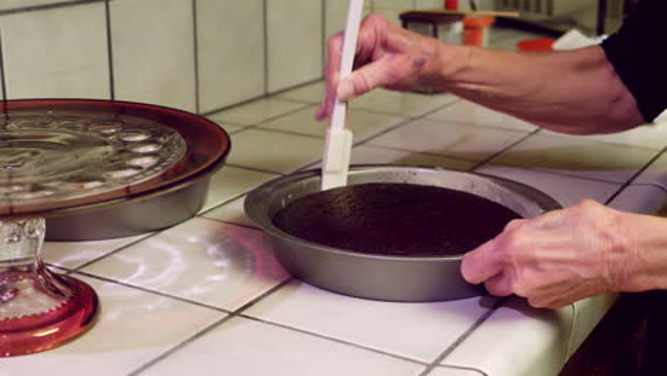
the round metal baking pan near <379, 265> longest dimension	22.8 cm.
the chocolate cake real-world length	20.1 cm.
